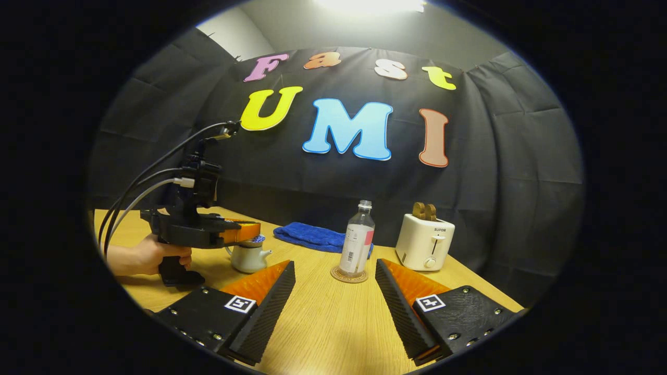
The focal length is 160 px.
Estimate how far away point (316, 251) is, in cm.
46.0
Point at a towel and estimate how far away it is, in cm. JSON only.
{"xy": [318, 238], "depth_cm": 50.2}
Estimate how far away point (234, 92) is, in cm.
72.9
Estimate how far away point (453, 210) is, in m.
0.568
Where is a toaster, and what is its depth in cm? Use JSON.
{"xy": [424, 237], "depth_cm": 35.6}
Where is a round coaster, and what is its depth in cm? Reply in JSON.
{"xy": [339, 276], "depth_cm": 31.5}
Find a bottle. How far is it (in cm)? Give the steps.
Location: (360, 230)
Edges: (345, 235), (371, 241)
Span in pixels = √((371 − 345)² + (241 − 235)²) = 27 px
True span ≈ 5.3 cm
Depth = focal length × true span / span in pixels = 160 × 5.3 / 27 = 31.4 cm
